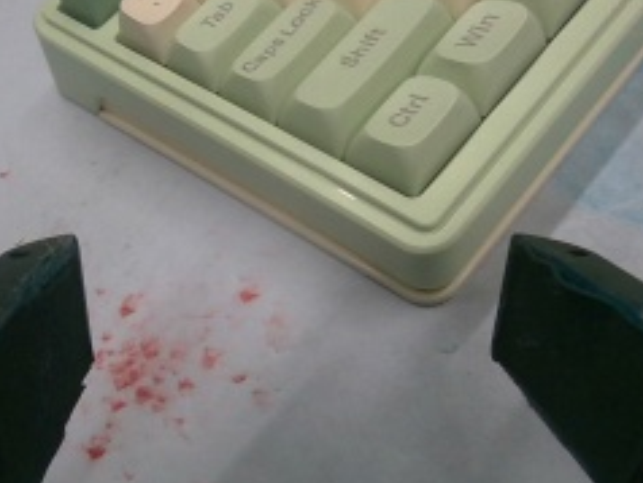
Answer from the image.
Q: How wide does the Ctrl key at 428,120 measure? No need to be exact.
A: roughly 22 mm
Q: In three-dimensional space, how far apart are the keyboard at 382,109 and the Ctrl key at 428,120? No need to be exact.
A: roughly 10 mm
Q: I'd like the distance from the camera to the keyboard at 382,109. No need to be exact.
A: roughly 117 mm
